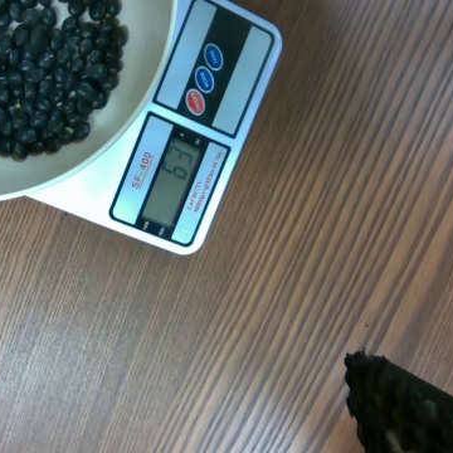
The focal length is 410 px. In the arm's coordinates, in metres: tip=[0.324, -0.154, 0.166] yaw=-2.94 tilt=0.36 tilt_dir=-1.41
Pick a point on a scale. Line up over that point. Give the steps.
Scale: pixel (149, 190)
Spot straight below the gripper: (162, 253)
Error right in the image ≈ -0.009 m
Error up in the image ≈ 0.042 m
Image right, in the arm's axes = (cos(yaw), sin(yaw)) = (cos(-2.94), sin(-2.94)) = (-0.980, -0.200)
Image up, in the arm's axes = (-sin(yaw), cos(yaw)) = (0.200, -0.980)
Move = error right · image right + error up · image up = -0.009 · (-0.980, -0.200) + 0.042 · (0.200, -0.980) = (0.017, -0.039) m
Target = tip + move = (0.324, -0.154) + (0.017, -0.039) = (0.341, -0.193) m
Distance to move = √(0.017² + (-0.039)²) = 0.043 m
Already lined up (within 0.02 m)? 0.043 ≥ 0.02, so no
